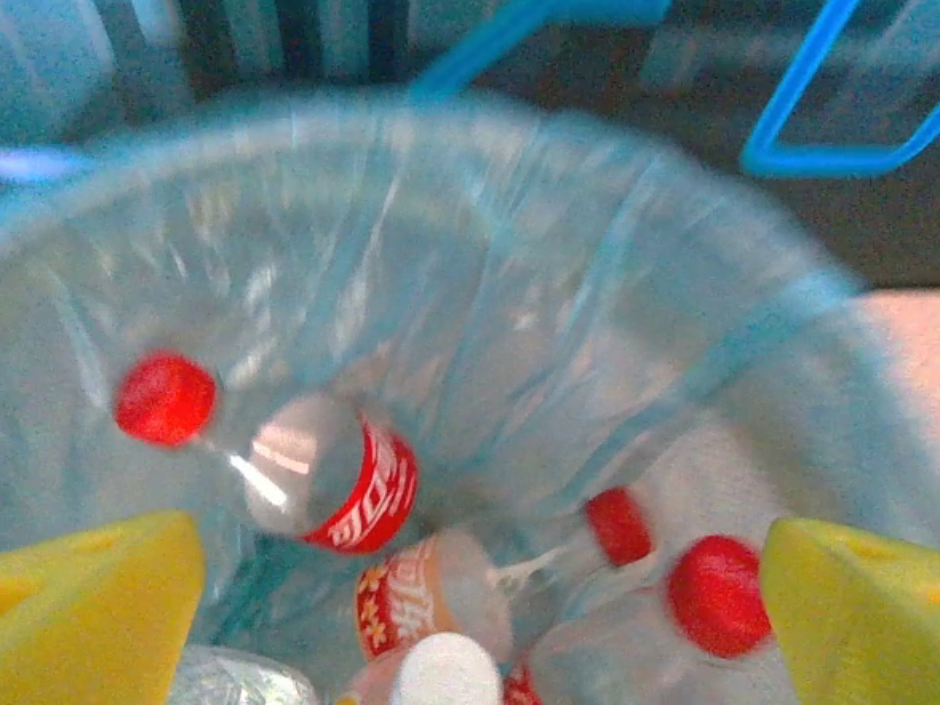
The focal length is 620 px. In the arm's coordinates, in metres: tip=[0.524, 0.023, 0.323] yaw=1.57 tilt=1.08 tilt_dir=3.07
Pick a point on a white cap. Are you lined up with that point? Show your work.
White cap: pixel (446, 672)
Where the gripper would land if it went straight down: (433, 644)
Gap right in the image ≈ 0.005 m
Gap up in the image ≈ -0.007 m
Image right, in the arm's axes = (cos(yaw), sin(yaw)) = (cos(1.57), sin(1.57)) = (0.001, 1.000)
Image up, in the arm's axes = (-sin(yaw), cos(yaw)) = (-1.000, 0.001)
Move = gap right × image right + gap up × image up = 0.005 × (0.001, 1.000) + (-0.007) × (-1.000, 0.001) = (0.007, 0.005) m
Target = tip + move = (0.524, 0.023) + (0.007, 0.005) = (0.531, 0.028) m
Distance to move = √(0.007² + 0.005²) = 0.009 m
Lined up (within 0.02 m)? 0.009 < 0.02, so yes
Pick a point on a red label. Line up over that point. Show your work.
Red label: pixel (379, 504)
Where the gripper would land if it went straight down: (433, 644)
Gap right in the image ≈ -0.021 m
Gap up in the image ≈ 0.062 m
Image right, in the arm's axes = (cos(yaw), sin(yaw)) = (cos(1.57), sin(1.57)) = (0.001, 1.000)
Image up, in the arm's axes = (-sin(yaw), cos(yaw)) = (-1.000, 0.001)
Move = gap right × image right + gap up × image up = -0.021 × (0.001, 1.000) + 0.062 × (-1.000, 0.001) = (-0.062, -0.021) m
Target = tip + move = (0.524, 0.023) + (-0.062, -0.021) = (0.462, 0.002) m
Distance to move = √((-0.062)² + (-0.021)²) = 0.065 m
Lined up to begin with (within 0.02 m)? 0.065 ≥ 0.02, so no
